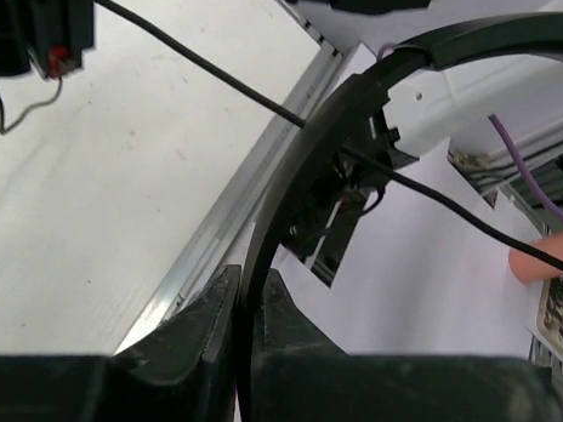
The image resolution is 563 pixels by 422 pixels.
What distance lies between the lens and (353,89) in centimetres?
10.1

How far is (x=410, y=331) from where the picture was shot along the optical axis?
604 millimetres

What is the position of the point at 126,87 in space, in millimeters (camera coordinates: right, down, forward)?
(-157, -125, 481)

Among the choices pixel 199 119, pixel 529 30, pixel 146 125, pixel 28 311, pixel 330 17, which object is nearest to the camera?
pixel 529 30

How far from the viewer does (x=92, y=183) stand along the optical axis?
0.42 m

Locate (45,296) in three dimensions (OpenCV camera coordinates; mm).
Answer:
(-187, 68, 368)

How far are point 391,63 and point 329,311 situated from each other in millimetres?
460

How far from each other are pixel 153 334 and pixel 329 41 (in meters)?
0.72

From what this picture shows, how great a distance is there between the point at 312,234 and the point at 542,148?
0.42 m

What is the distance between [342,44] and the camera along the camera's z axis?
75.1cm

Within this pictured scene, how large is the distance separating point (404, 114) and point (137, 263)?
0.28 meters

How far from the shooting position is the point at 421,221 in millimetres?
697

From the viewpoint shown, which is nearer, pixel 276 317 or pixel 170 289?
pixel 276 317

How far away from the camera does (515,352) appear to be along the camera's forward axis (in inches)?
28.38

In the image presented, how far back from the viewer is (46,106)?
0.42 m

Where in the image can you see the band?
(459,40)

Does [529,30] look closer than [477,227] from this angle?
Yes

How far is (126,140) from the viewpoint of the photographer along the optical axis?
459mm
